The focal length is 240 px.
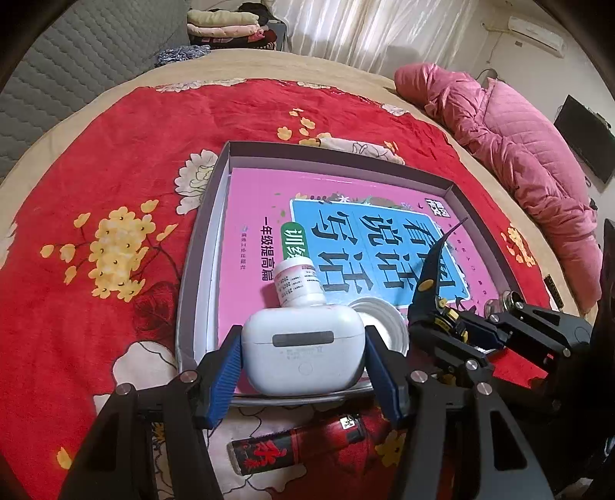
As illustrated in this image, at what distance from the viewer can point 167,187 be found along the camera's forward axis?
7.26 inches

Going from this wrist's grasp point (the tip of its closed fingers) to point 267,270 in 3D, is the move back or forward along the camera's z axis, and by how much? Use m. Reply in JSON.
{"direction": "forward", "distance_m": 0.033}

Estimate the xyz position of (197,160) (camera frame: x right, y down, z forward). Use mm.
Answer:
(-112, -113, 209)

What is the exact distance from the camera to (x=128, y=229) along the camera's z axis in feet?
0.512

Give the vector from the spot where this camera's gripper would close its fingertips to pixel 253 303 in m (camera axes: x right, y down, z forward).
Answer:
(-0.033, -0.013, 0.018)

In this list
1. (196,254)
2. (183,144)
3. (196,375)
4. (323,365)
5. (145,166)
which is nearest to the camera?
(196,375)

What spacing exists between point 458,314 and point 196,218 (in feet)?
0.585

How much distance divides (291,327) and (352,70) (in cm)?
147.3

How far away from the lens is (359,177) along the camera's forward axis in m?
0.255

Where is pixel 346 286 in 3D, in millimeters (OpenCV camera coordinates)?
(30, 12, 169)

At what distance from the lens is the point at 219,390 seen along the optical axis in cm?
7.4

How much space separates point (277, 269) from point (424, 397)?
104 mm

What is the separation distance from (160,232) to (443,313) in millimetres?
211

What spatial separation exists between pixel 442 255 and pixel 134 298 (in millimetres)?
277

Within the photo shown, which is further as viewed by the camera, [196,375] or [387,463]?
[387,463]

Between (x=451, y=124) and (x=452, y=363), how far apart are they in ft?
2.900

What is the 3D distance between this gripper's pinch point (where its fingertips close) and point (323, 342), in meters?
0.032

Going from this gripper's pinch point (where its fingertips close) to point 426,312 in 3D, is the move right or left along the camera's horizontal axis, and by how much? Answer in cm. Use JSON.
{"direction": "right", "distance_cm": 7.5}

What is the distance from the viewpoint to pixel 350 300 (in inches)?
6.42

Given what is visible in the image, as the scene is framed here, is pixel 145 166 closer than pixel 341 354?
No

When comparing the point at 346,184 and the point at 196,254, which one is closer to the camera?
the point at 196,254

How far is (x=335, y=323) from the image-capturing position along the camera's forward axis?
103 millimetres

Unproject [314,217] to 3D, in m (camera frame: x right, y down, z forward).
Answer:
(0.008, -0.045, 0.203)

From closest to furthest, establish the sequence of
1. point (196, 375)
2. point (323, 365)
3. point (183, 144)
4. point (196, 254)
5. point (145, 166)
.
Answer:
point (196, 375) → point (323, 365) → point (196, 254) → point (145, 166) → point (183, 144)

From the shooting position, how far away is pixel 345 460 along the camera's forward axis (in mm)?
110

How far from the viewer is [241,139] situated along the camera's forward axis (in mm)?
246

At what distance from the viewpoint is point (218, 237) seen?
16.9 cm
